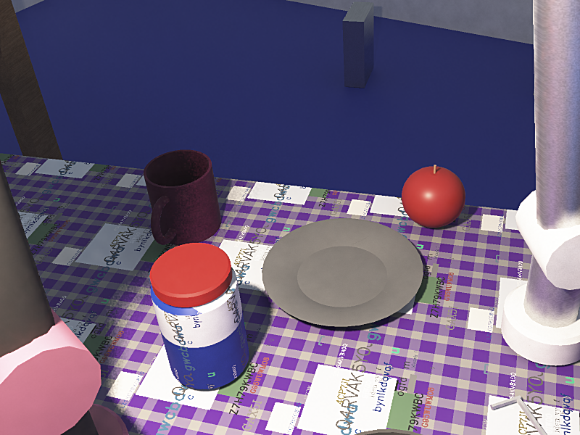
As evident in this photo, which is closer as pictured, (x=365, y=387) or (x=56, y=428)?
(x=56, y=428)

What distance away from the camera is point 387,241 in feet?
2.553

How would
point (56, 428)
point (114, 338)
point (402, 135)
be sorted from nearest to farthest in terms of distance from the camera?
point (56, 428)
point (114, 338)
point (402, 135)

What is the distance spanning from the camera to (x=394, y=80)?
2736mm

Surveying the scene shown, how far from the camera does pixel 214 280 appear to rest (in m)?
0.585

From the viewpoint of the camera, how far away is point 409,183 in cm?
78.7

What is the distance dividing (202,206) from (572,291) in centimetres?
39.9

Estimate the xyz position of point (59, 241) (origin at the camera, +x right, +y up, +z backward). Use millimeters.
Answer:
(-277, -28, -842)

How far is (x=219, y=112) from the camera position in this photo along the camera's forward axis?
2.644 meters

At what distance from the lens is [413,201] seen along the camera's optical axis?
77.7 cm

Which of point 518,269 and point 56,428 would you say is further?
point 518,269

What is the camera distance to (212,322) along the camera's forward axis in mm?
594

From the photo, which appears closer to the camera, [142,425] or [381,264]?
[142,425]

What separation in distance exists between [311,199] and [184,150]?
0.167 m

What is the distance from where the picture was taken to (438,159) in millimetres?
2284

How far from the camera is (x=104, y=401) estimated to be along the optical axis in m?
0.647

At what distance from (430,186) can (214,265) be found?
28.6 cm

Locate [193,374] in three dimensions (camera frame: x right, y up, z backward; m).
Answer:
(-0.087, -0.141, -0.630)

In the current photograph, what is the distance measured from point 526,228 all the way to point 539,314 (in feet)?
0.278

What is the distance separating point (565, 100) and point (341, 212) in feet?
1.263

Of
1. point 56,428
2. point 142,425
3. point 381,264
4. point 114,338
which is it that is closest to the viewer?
point 56,428

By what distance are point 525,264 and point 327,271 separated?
8.29 inches

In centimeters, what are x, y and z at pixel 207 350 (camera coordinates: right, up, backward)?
(-7.2, -11.6, -61.1)
